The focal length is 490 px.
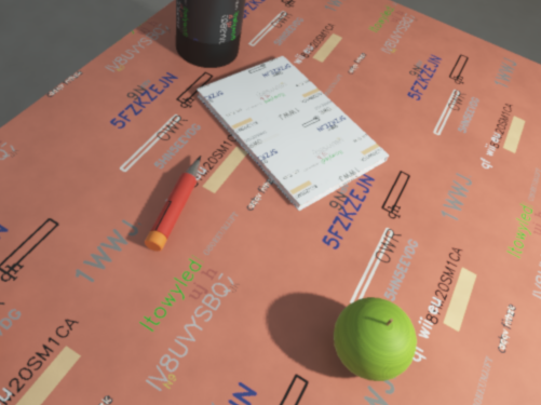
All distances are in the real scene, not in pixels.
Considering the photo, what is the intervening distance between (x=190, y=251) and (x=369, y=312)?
0.184 metres

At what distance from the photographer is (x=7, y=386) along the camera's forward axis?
395mm

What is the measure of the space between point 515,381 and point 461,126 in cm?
33.1

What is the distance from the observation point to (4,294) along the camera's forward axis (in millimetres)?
436

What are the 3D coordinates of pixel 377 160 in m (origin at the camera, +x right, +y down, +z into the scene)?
(0.127, -0.051, 0.590)

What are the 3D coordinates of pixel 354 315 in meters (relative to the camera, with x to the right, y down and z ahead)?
(0.071, 0.095, 0.421)

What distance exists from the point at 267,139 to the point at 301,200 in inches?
3.61

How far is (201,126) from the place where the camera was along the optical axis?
59.0cm

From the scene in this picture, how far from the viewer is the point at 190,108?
0.604m

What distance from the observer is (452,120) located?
0.670 meters

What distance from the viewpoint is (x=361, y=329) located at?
41.1 centimetres

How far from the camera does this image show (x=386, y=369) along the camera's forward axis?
0.408m

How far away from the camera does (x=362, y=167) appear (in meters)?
0.579

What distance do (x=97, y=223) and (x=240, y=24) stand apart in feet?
1.037

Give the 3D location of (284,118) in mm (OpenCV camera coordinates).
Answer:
(17, -104, 605)

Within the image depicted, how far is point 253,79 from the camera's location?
25.08 inches
